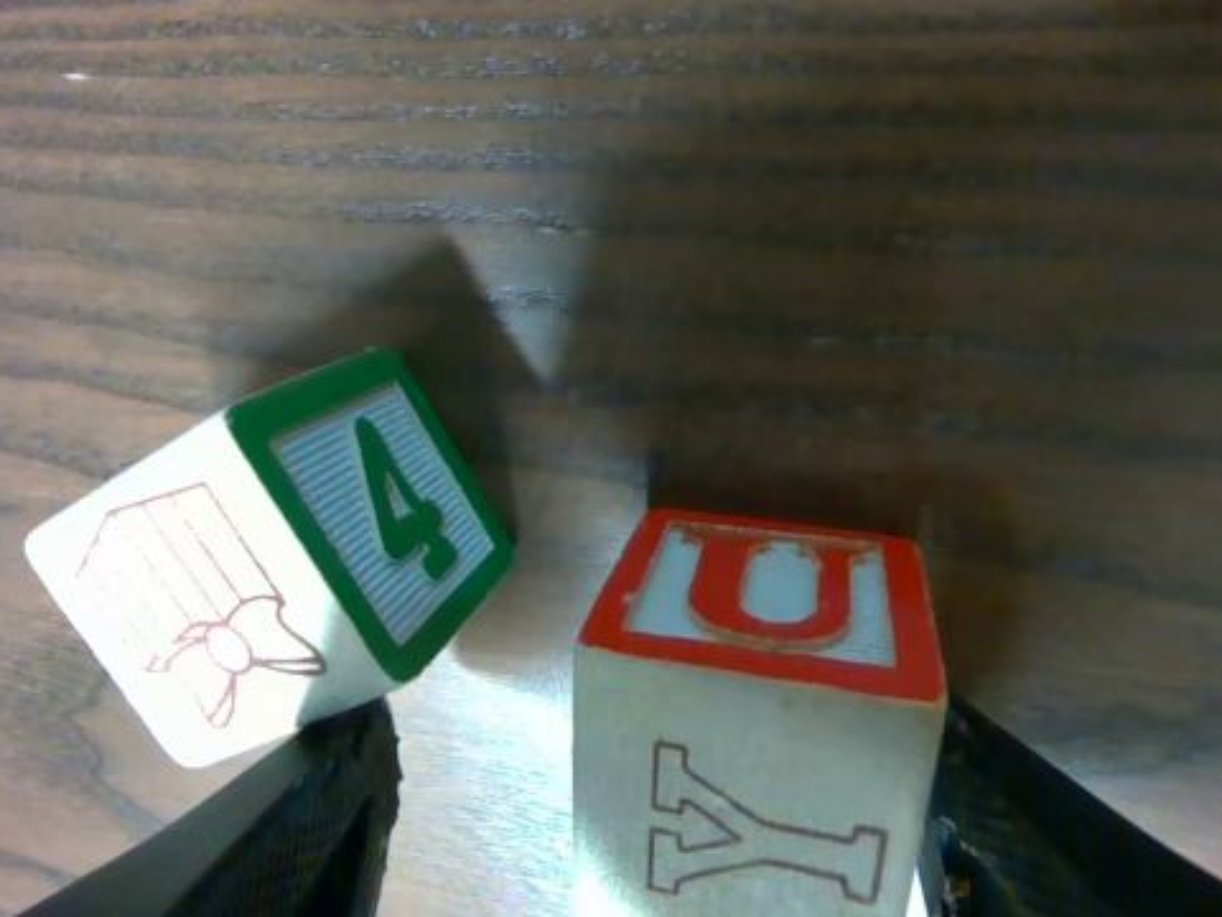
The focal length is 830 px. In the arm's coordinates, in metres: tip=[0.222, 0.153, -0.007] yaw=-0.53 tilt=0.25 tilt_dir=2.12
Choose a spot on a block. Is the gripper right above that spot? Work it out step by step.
Block: at (268, 571)
Where the gripper would land: (639, 758)
Error right in the image: about -0.030 m
Error up in the image: about 0.030 m
Image right, in the arm's axes = (cos(yaw), sin(yaw)) = (cos(-0.53), sin(-0.53)) = (0.863, -0.506)
Image up, in the arm's axes = (-sin(yaw), cos(yaw)) = (0.506, 0.863)
Move = error right * image right + error up * image up = -0.030 * (0.863, -0.506) + 0.030 * (0.506, 0.863) = (-0.011, 0.041) m
New position = tip + move = (0.222, 0.153) + (-0.011, 0.041) = (0.211, 0.194) m
Length of the move = sqrt((-0.011)^2 + 0.041^2) = 0.042 m
Lined up (within 0.02 m)? 0.042 >= 0.02, so no
